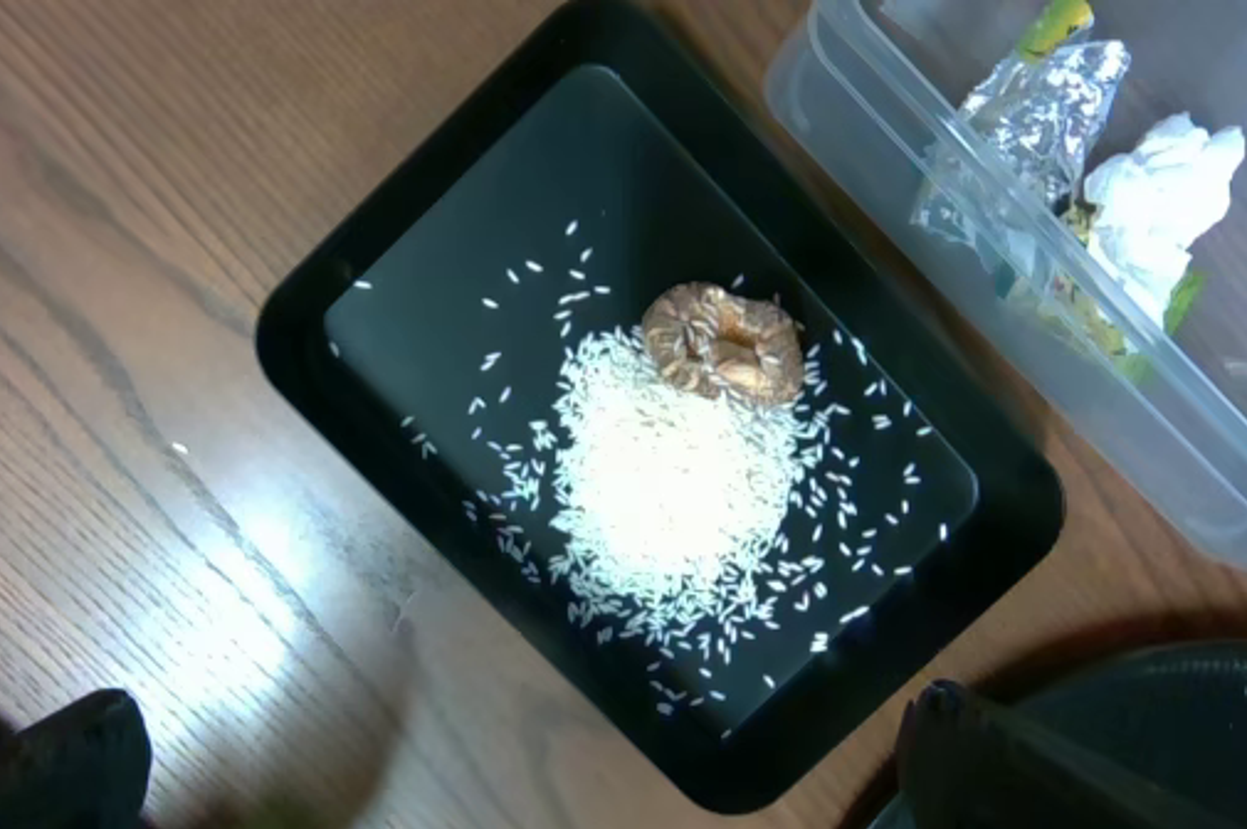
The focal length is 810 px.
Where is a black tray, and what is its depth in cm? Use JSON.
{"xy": [601, 156], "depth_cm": 31.7}
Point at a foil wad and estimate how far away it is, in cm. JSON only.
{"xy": [1033, 109], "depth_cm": 29.5}
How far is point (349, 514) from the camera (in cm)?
33.5
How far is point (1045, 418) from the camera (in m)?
0.337
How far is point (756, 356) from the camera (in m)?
0.305
